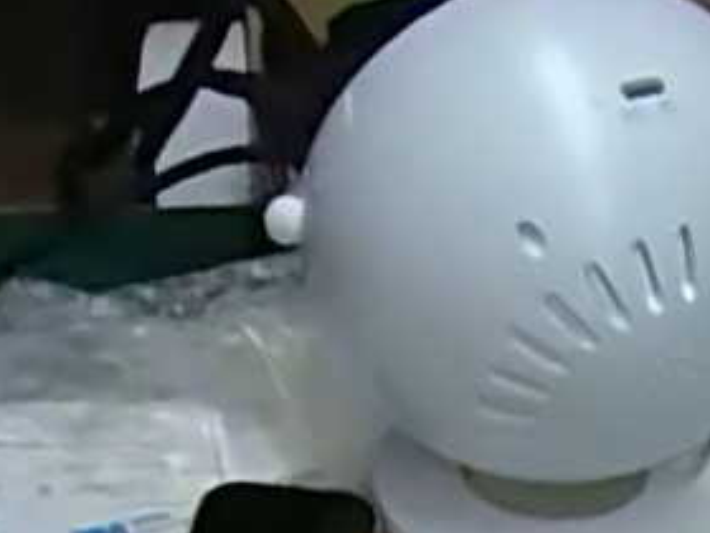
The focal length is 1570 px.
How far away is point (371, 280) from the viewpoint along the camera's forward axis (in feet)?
1.226

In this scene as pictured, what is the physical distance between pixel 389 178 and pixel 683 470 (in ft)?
0.315

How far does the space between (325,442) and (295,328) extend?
0.031 m

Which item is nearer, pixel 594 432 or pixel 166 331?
pixel 594 432

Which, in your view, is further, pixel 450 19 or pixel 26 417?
pixel 26 417

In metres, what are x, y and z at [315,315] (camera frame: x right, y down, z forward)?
(-0.009, 0.012, 0.387)

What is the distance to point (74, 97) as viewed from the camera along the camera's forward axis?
793 mm

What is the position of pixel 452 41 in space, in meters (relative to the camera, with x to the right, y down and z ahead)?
(0.020, -0.045, 0.317)

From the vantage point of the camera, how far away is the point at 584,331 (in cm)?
29.6

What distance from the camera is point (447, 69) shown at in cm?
32.3

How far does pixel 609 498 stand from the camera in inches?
13.69

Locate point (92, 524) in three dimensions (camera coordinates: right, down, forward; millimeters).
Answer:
(-60, 60, 368)

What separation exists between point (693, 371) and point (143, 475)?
14.3 centimetres

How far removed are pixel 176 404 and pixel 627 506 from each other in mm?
122

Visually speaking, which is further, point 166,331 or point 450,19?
point 166,331

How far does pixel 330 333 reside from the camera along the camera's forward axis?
388mm

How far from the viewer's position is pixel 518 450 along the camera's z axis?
0.315 meters

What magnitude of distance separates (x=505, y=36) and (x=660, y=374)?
2.98 inches

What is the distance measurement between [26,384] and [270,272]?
6.8 cm

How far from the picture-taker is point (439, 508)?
14.15 inches

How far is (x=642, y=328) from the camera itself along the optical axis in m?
0.289
